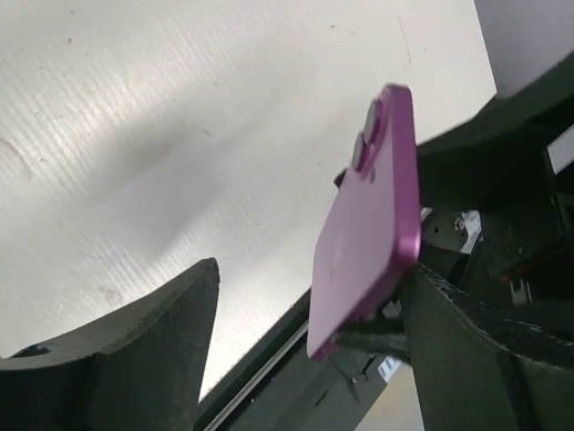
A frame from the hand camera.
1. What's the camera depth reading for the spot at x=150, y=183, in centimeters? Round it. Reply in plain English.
About 30 cm.
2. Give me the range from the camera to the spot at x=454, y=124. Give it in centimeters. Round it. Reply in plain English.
Roughly 50 cm.
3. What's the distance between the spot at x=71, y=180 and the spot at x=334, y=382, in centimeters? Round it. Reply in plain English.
About 30 cm, straight-line.
